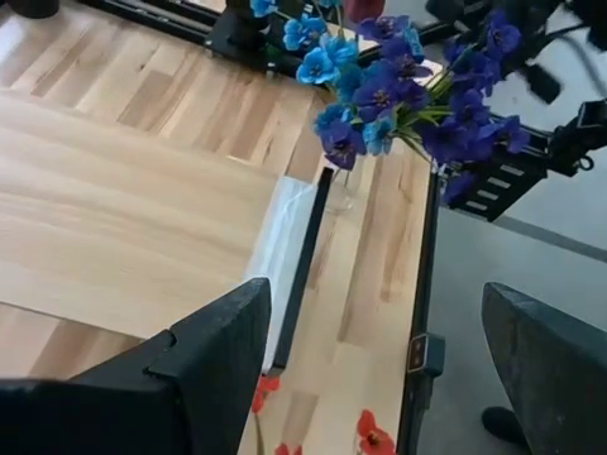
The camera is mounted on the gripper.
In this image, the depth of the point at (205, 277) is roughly 37.0 cm.
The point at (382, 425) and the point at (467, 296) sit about 118.2 cm from each other.
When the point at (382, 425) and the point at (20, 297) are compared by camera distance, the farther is the point at (382, 425).
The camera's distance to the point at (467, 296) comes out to 151.7 cm.
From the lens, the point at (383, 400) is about 47.9 cm away.
